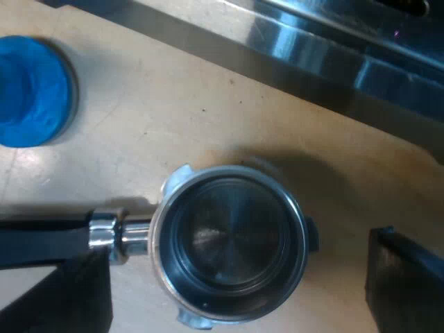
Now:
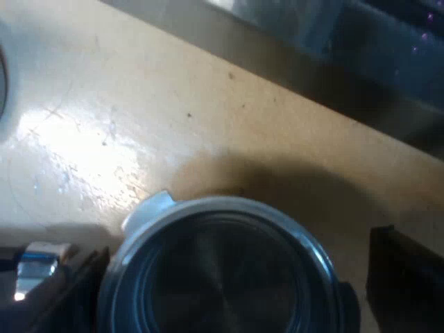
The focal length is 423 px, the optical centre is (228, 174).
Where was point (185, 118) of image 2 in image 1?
[201, 112]
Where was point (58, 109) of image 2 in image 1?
[114, 111]
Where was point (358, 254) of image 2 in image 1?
[330, 208]
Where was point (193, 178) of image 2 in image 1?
[208, 156]
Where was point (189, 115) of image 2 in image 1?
[203, 110]
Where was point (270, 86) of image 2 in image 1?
[259, 87]
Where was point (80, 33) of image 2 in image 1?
[128, 58]
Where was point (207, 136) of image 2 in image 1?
[217, 125]
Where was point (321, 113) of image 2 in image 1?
[296, 104]
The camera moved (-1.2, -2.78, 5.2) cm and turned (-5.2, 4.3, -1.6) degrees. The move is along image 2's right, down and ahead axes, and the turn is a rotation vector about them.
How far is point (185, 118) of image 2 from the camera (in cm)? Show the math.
Match in image 1: (201, 112)
Lens distortion: small
Corrected for the turn = (201, 112) rotated by (5.2, -4.3, 1.6) degrees = (170, 70)
Shift in y = 70 - 118 = -48 px
Pixels from centre = 70 - 174 = -104 px
Depth = (focal length × move down - pixels from centre × move ahead) / shift = (423 × (-2.78) - (-104) × 5.2) / (-48) = (-1175.94 - (-540.8)) / (-48) = -635.14 / (-48) = 13.2 cm
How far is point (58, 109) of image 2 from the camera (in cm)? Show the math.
Match in image 1: (114, 111)
Lens distortion: small
Corrected for the turn = (114, 111) rotated by (5.2, -4.3, 1.6) degrees = (79, 65)
Shift in y = 65 - 109 = -44 px
Pixels from centre = 65 - 174 = -109 px
Depth = (focal length × move down - pixels from centre × move ahead) / shift = (423 × (-2.78) - (-109) × 5.2) / (-44) = (-1175.94 - (-566.8)) / (-44) = -609.14 / (-44) = 13.8 cm
